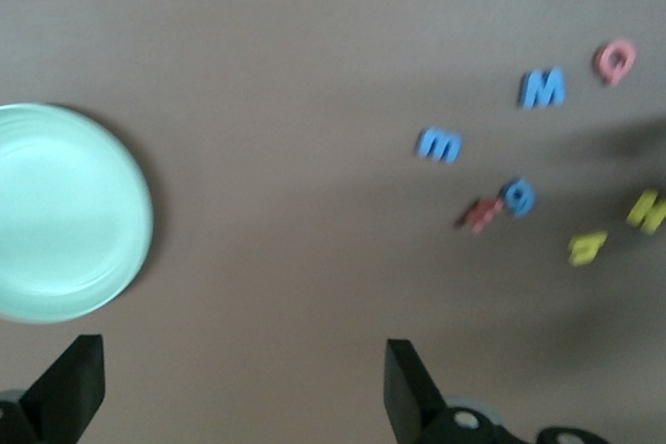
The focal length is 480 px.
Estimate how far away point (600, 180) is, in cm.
47.5
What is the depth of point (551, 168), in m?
0.468
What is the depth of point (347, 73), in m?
0.432
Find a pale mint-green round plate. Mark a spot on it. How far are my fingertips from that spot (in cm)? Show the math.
Where the fingertips would meet: pixel (245, 362), depth: about 16.4 cm
Pale mint-green round plate: pixel (31, 201), depth: about 43.6 cm
Ahead = object depth - fingertip depth = 43.6 - 16.4 = 27.2 cm
Right of the fingertips: about -21.3 cm
Down from the fingertips: about -4.4 cm
Straight-line distance = sqrt(ahead^2 + right^2 + down^2) = sqrt(27.2^2 + (-21.3)^2 + (-4.4)^2) = 34.8 cm
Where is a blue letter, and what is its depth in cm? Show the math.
Location: (540, 86)
Edge pixels: (520, 91), (563, 85)
Span in the image = sqrt((563 - 520)^2 + (91 - 85)^2) = 43 px
Physical span: about 4.1 cm
Depth = focal length * physical span / span in the image = 480 * 4.1 / 43 = 45.8 cm
